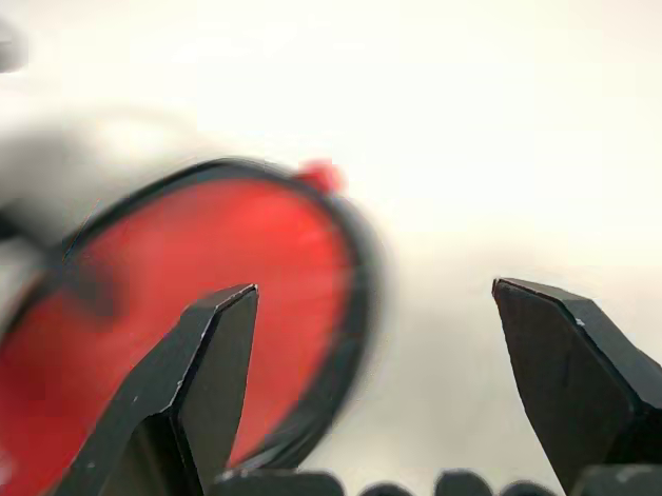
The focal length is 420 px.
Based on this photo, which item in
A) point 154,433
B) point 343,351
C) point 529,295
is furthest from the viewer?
point 343,351

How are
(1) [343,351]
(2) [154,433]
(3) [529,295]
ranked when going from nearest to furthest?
(2) [154,433] → (3) [529,295] → (1) [343,351]

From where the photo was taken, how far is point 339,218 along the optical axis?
0.211m

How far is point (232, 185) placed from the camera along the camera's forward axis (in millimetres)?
225

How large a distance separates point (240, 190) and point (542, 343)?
17.5 cm

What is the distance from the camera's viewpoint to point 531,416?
0.084 metres

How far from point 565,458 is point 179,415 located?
0.067 metres

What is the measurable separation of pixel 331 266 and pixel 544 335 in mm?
118

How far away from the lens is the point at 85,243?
0.222 metres

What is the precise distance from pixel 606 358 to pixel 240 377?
0.067 metres

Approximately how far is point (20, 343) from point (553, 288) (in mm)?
231

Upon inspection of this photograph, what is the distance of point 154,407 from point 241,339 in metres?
0.031

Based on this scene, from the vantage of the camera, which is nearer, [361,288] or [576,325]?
[576,325]

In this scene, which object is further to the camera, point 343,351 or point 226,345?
point 343,351

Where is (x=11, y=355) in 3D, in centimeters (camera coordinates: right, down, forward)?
(-15.5, 5.2, 19.7)

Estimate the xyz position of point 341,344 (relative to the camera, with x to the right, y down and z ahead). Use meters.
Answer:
(0.004, 0.039, 0.167)

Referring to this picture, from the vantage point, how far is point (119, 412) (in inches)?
2.30

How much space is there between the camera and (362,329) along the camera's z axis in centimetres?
17.4

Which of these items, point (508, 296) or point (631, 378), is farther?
point (508, 296)

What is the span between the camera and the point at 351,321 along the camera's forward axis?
0.174 meters

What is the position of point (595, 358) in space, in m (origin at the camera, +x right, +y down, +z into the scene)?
(0.042, 0.018, 0.066)

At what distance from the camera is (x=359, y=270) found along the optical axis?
0.192 metres

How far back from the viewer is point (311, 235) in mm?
202
